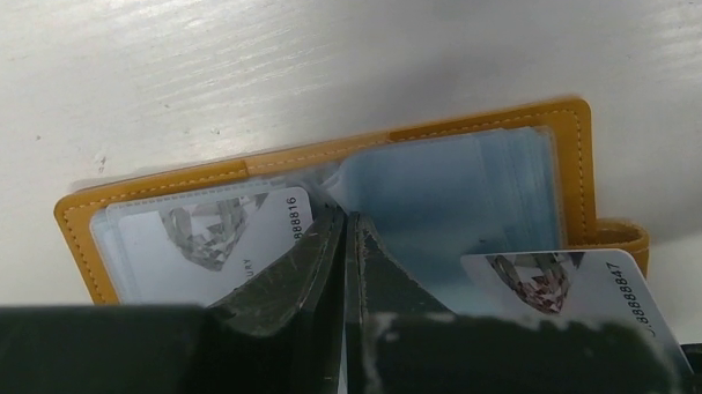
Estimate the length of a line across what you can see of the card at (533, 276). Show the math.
True size ~ 5.1 cm
Endpoints: (463, 257), (658, 310)
Apparent size = sqrt((658 - 463)**2 + (310 - 257)**2) = 202 px
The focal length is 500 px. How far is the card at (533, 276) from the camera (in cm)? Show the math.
Distance = focal length * true size / apparent size = 500 * 5.1 / 202 = 12.6 cm
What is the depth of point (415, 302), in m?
0.08
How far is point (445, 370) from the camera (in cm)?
3.1
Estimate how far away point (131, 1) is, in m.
0.13
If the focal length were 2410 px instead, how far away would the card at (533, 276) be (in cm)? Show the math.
Distance = focal length * true size / apparent size = 2410 * 5.1 / 202 = 60.8 cm
